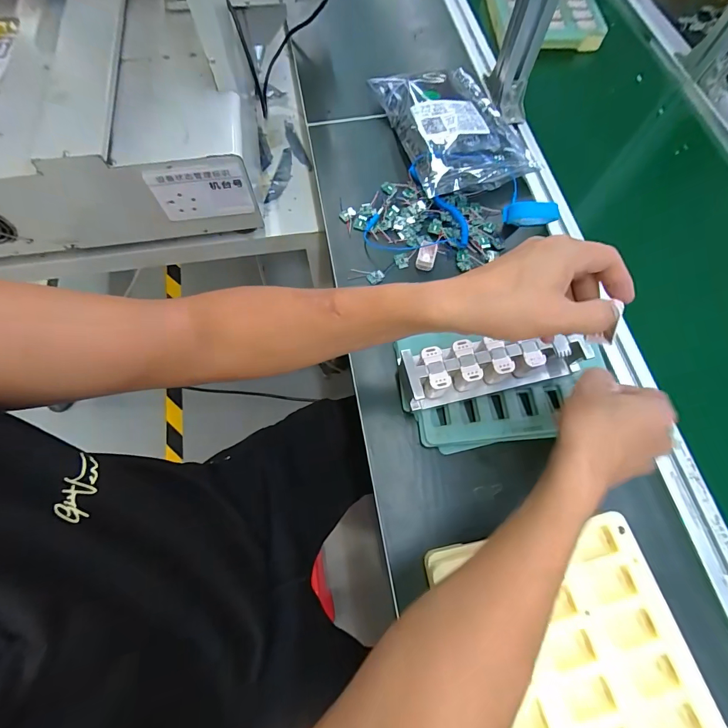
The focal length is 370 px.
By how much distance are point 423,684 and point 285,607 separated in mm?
339

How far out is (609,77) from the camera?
688mm

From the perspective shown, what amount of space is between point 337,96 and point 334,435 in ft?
2.339

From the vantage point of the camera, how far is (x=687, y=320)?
0.911m

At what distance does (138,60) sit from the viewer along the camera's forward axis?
53.7 centimetres

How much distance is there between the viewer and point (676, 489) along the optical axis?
381 millimetres

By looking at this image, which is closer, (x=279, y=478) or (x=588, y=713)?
(x=588, y=713)

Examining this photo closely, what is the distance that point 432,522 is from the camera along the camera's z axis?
0.372 meters

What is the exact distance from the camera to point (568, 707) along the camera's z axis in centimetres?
28.6

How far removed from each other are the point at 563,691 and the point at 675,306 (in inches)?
37.71

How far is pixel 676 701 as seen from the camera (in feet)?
0.933

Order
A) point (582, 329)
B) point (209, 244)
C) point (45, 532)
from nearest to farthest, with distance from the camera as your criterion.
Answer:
point (45, 532), point (582, 329), point (209, 244)

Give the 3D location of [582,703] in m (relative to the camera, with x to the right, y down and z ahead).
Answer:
(0.169, 0.262, 0.287)

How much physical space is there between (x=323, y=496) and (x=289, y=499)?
47 mm

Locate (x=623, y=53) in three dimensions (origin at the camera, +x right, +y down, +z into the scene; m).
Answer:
(0.460, -0.550, 0.659)

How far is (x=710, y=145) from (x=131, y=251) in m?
1.058

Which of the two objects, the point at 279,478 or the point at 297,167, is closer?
the point at 279,478

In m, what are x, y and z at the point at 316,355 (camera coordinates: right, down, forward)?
(-0.041, -0.007, 0.316)

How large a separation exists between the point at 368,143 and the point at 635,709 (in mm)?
695

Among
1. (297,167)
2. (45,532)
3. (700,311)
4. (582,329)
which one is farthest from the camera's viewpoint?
(700,311)

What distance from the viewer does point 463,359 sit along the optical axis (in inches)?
14.76

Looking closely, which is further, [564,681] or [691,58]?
[691,58]

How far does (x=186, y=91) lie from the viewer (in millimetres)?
515
